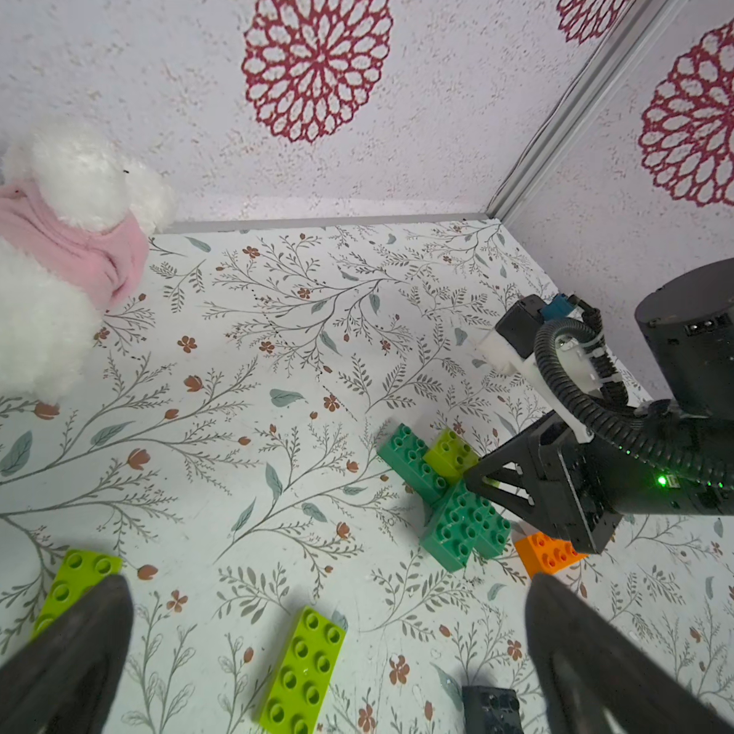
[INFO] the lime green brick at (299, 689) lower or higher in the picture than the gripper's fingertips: Lower
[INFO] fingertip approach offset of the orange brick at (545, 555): 19 cm
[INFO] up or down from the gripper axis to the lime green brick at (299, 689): Down
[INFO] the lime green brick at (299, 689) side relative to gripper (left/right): Left
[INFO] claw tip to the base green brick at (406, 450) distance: 29 cm
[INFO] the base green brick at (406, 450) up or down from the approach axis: Down
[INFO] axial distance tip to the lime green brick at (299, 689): 8 cm
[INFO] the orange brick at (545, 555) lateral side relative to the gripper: Right
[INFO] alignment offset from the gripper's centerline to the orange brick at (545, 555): 19 cm to the right and 22 cm down
